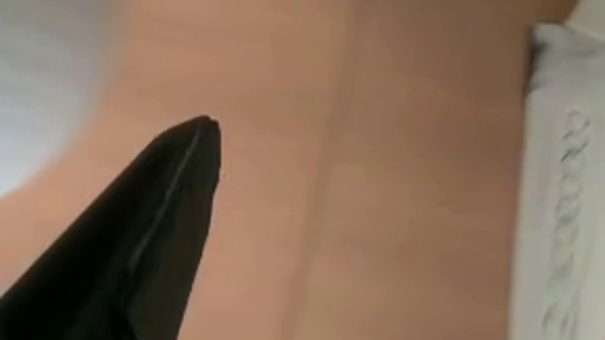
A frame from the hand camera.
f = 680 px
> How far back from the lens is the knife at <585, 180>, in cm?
Approximately 26 cm.
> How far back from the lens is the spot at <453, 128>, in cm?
Approximately 29 cm.
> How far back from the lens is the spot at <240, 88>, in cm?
Approximately 32 cm.
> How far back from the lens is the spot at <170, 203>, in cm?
Approximately 11 cm.
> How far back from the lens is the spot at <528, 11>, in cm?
Approximately 29 cm.
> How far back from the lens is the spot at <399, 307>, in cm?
Approximately 29 cm.
